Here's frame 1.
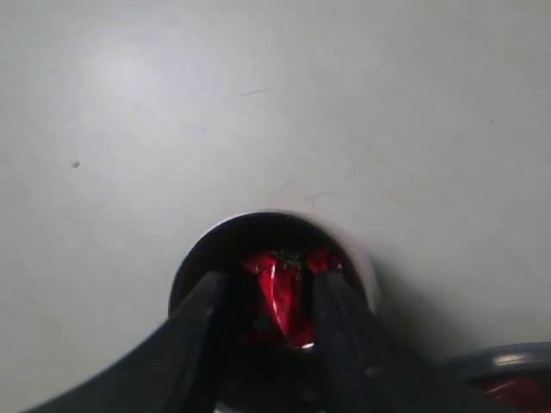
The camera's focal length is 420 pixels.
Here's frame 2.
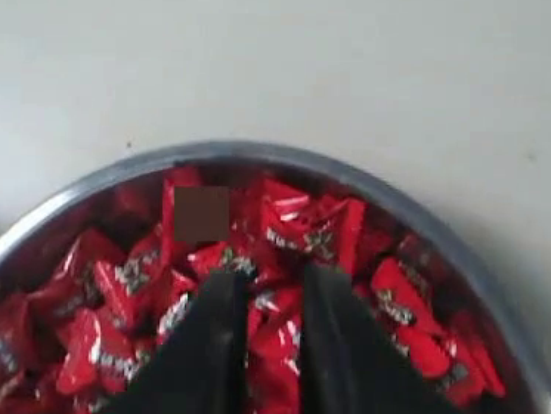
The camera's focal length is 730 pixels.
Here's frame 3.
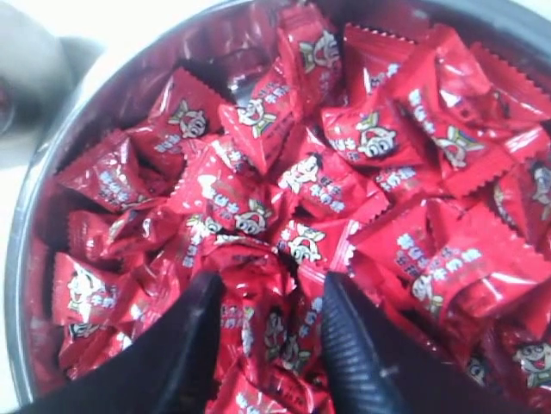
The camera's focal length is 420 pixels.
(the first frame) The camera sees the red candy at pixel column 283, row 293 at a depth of 0.159m.
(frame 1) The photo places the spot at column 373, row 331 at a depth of 0.085m.
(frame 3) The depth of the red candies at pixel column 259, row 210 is 0.146m.
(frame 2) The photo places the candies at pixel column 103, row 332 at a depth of 0.272m.
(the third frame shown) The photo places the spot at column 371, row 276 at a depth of 0.142m.
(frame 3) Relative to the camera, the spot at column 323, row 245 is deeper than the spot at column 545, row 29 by 0.035m.
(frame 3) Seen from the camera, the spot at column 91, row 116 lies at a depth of 0.158m.
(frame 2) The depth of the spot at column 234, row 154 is 0.272m.
